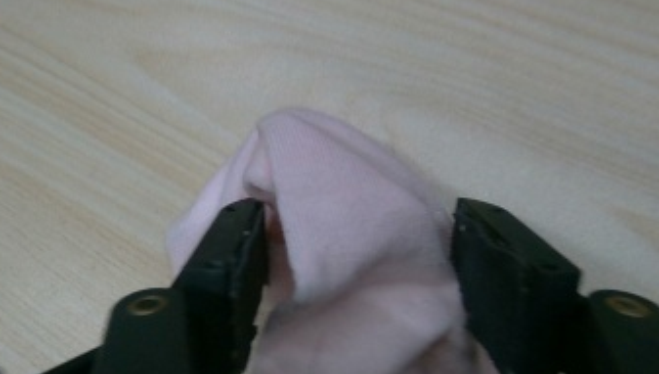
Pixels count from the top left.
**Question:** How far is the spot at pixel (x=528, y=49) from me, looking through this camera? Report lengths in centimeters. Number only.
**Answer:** 13.6

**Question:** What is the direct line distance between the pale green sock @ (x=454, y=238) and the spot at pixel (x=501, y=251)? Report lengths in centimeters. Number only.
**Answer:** No pale green sock visible

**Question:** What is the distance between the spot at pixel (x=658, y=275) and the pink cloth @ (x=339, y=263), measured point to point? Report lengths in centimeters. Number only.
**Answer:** 8.9

